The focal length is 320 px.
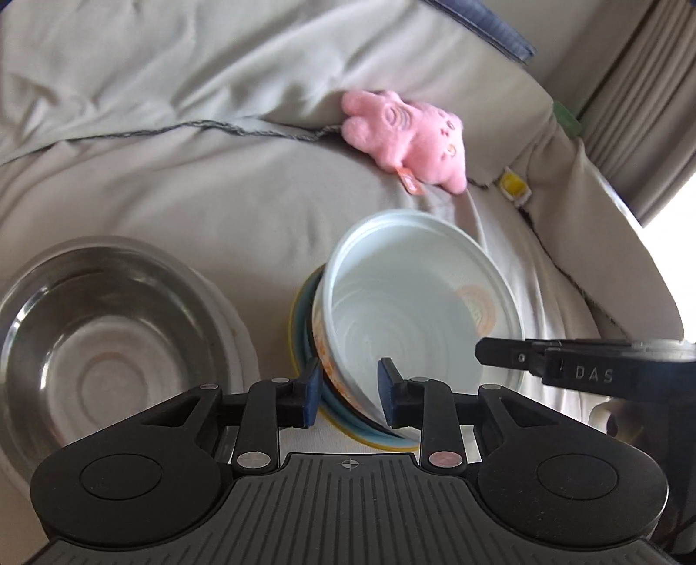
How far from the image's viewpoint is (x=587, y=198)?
0.562 metres

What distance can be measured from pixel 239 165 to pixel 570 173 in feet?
2.294

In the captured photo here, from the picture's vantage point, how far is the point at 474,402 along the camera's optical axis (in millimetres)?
90

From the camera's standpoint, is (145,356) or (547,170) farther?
(547,170)

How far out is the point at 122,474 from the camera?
48 millimetres

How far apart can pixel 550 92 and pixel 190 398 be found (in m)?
1.262

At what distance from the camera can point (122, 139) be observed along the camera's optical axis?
30.8 centimetres

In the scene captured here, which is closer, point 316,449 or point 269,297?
point 316,449

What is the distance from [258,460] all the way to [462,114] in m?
0.672

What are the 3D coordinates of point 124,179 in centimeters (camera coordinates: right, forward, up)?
(-24.0, 27.4, 11.6)

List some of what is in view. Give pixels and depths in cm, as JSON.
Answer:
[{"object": "sofa cover", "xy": [196, 187], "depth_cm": 31.0}, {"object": "steel bowl", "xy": [100, 343], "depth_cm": 17.9}, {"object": "white bowl", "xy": [418, 313], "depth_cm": 23.0}]

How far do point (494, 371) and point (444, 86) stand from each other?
524 mm

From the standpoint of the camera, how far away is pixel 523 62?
1.578ft

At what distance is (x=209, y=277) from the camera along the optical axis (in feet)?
0.865

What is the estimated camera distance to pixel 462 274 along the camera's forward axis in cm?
21.7

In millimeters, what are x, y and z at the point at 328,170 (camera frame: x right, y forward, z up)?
(-28, 420, 159)

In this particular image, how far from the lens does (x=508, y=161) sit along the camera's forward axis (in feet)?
2.280

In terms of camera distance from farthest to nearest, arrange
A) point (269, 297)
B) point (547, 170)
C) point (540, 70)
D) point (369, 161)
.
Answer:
point (540, 70) > point (547, 170) > point (369, 161) > point (269, 297)
